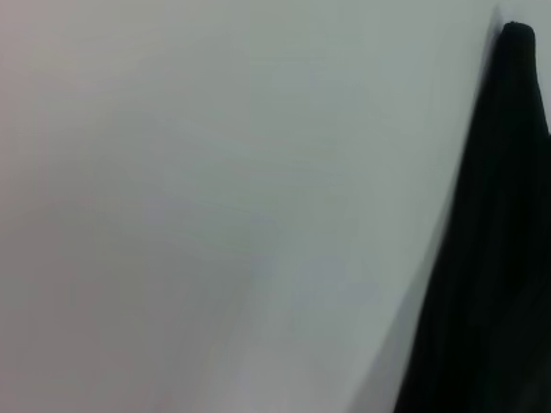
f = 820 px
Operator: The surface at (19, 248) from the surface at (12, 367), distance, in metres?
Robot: It comes to 0.016 m.
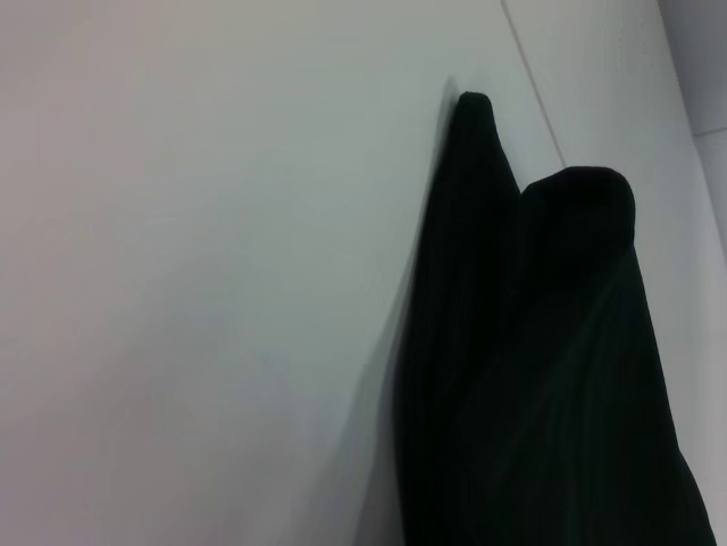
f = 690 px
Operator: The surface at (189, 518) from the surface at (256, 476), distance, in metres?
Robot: It comes to 0.021 m.
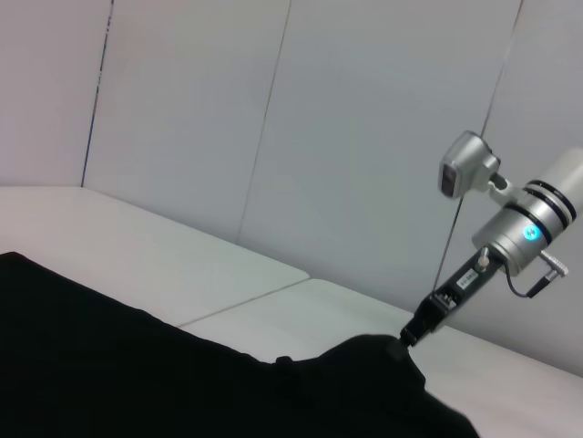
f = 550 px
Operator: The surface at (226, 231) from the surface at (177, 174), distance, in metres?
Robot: It comes to 0.148 m.
